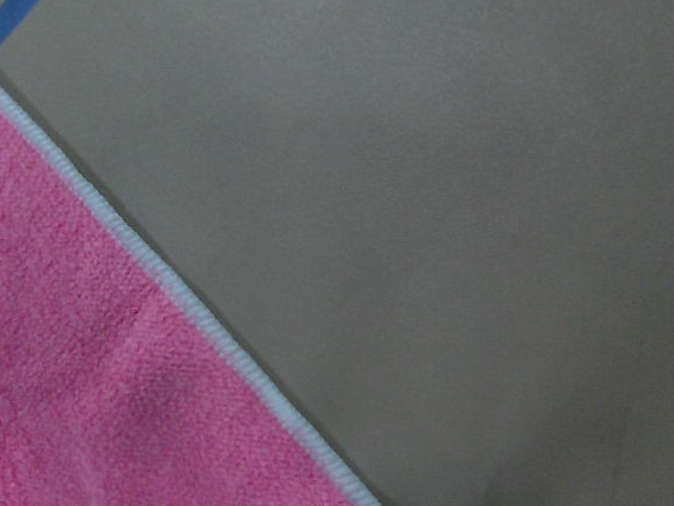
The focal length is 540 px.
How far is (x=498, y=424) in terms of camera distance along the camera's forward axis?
0.152m

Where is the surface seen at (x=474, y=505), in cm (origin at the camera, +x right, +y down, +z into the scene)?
(3.9, 7.1, 15.5)

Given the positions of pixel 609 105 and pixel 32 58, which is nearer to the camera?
pixel 609 105

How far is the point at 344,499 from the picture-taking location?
162mm

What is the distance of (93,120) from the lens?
17.8 cm

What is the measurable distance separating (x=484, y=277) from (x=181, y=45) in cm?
11.6

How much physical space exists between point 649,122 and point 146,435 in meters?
0.174

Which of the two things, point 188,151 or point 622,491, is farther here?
point 188,151

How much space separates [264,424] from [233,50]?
11.5 centimetres

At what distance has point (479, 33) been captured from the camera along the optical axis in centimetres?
14.8

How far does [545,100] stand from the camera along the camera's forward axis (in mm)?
145

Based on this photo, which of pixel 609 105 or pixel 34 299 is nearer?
pixel 609 105

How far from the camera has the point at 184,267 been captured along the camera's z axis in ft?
0.569

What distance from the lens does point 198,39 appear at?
0.168 metres

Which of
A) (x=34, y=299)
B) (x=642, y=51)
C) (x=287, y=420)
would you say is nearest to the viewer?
(x=642, y=51)

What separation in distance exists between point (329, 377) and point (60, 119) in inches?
4.91

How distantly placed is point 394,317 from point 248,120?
0.074m

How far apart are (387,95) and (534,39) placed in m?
0.041

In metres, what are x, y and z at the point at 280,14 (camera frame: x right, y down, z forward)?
(-0.017, -0.071, 0.161)

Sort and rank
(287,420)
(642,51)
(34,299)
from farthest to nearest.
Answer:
(34,299), (287,420), (642,51)

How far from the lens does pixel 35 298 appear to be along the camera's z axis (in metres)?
0.186

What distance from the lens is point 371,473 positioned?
0.531 ft

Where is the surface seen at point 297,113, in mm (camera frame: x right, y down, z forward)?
(-12, -42, 161)
